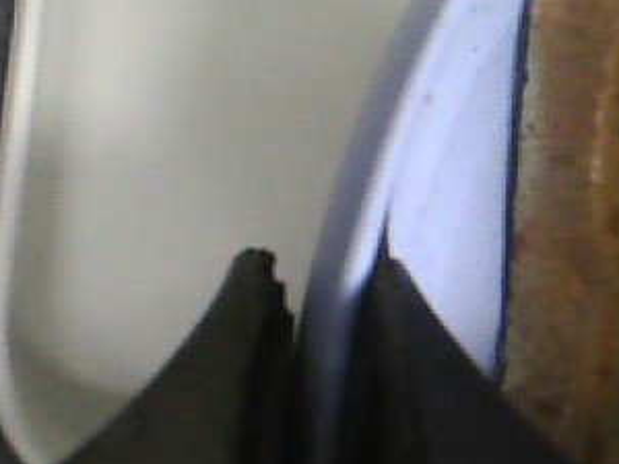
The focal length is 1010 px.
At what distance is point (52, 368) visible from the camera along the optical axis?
183mm

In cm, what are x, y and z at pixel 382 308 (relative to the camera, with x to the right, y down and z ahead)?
(0.7, 0.8, 10.5)

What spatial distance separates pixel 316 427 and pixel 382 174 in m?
0.03

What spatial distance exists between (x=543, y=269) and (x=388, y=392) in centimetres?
6.6

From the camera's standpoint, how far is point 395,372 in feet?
0.31

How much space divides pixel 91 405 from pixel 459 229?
77 millimetres

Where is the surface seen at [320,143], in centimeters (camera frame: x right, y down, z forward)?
(0.3, -2.1, 23.6)

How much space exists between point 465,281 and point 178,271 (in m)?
0.07

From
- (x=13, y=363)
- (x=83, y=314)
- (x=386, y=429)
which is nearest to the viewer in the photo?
(x=386, y=429)

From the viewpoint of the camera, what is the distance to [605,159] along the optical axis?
148 mm

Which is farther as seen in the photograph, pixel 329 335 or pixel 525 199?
pixel 525 199

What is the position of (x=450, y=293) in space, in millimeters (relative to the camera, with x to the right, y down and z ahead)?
(21, 9, 152)

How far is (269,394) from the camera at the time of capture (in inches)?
4.11

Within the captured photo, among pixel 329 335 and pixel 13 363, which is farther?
pixel 13 363

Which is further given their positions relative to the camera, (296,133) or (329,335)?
(296,133)

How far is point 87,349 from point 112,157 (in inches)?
1.46

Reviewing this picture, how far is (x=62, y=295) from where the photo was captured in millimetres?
191

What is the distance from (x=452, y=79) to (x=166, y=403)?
76 millimetres

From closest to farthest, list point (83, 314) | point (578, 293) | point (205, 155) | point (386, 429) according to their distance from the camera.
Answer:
1. point (386, 429)
2. point (578, 293)
3. point (83, 314)
4. point (205, 155)

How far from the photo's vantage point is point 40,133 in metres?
0.19

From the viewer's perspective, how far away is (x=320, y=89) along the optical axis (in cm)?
23.7

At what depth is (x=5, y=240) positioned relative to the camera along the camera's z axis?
0.17 m

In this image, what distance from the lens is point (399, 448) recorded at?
83 mm
